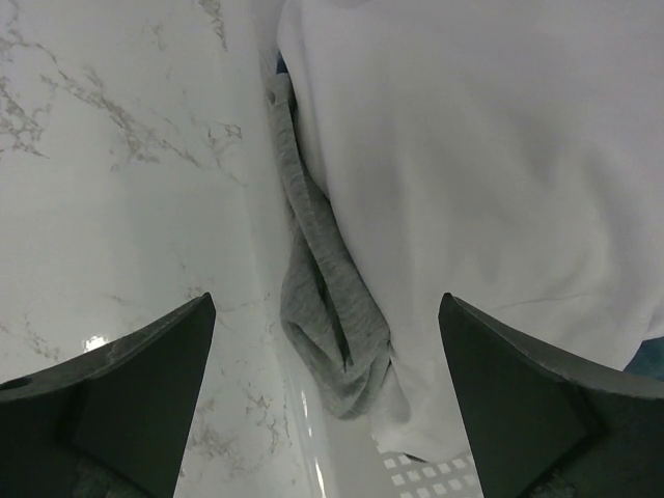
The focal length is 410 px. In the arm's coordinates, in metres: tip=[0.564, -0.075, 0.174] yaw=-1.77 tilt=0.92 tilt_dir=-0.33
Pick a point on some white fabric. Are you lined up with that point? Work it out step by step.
White fabric: pixel (482, 135)
Spot straight below the gripper: (314, 300)
Gap right in the picture ≈ 0.069 m
Gap up in the picture ≈ 0.069 m
Picture right, in the arm's axes = (cos(yaw), sin(yaw)) = (cos(-1.77), sin(-1.77)) = (-0.198, -0.980)
Picture up, in the arm's axes = (-sin(yaw), cos(yaw)) = (0.980, -0.198)
Move = gap right × picture right + gap up × picture up = 0.069 × (-0.198, -0.980) + 0.069 × (0.980, -0.198) = (0.054, -0.081) m
Target = tip + move = (0.564, -0.075) + (0.054, -0.081) = (0.618, -0.156) m
Length of the move = √(0.054² + (-0.081)²) = 0.097 m
Lined up (within 0.02 m)? 0.097 ≥ 0.02, so no
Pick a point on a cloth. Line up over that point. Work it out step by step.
Cloth: pixel (333, 322)
Spot straight below the gripper: (314, 300)
Gap right in the picture ≈ 0.010 m
Gap up in the picture ≈ -0.011 m
Picture right, in the arm's axes = (cos(yaw), sin(yaw)) = (cos(-1.77), sin(-1.77)) = (-0.198, -0.980)
Picture up, in the arm's axes = (-sin(yaw), cos(yaw)) = (0.980, -0.198)
Move = gap right × picture right + gap up × picture up = 0.010 × (-0.198, -0.980) + (-0.011) × (0.980, -0.198) = (-0.013, -0.008) m
Target = tip + move = (0.564, -0.075) + (-0.013, -0.008) = (0.551, -0.083) m
Length of the move = √((-0.013)² + (-0.008)²) = 0.015 m
Lined up already (within 0.02 m)? 0.015 < 0.02, so yes
